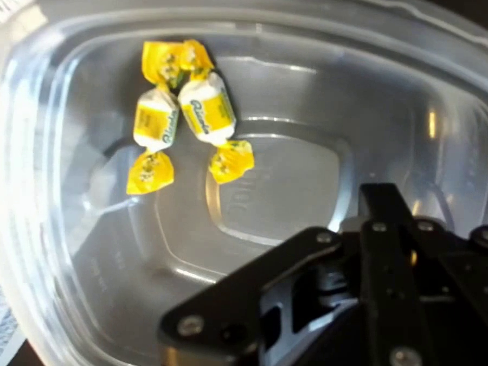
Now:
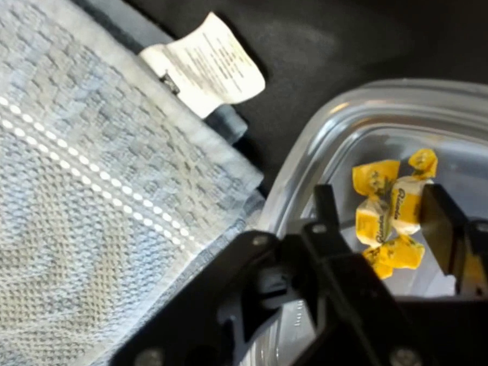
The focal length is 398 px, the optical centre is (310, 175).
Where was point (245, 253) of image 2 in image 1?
on the gripper
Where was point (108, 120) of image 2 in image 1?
out of view
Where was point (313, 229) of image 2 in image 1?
on the gripper
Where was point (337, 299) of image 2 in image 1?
on the gripper
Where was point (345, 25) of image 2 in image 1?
out of view
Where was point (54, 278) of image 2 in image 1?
out of view
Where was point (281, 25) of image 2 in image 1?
out of view
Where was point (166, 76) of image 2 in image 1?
out of view
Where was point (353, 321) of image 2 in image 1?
on the gripper
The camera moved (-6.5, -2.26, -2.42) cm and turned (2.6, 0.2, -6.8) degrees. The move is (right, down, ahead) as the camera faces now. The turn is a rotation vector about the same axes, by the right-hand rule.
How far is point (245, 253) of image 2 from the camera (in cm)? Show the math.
Match in image 1: it moves with the camera, so can't triangulate
Depth ≈ 11.2 cm
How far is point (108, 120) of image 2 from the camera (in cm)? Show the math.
Match in image 1: out of view, so can't triangulate
Depth ≈ 16.8 cm
